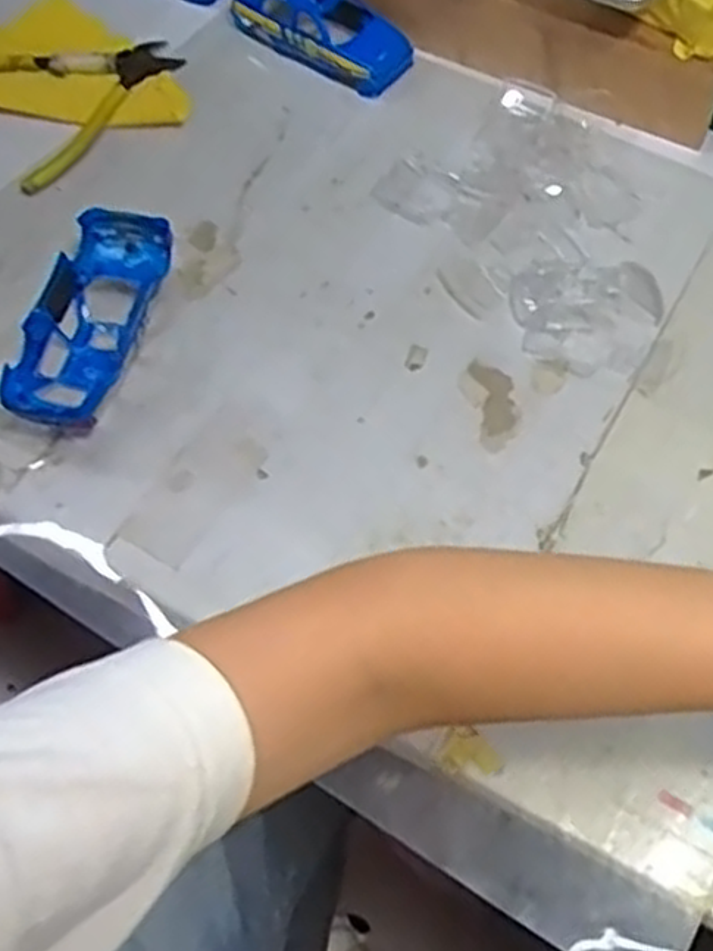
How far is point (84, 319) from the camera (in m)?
0.509
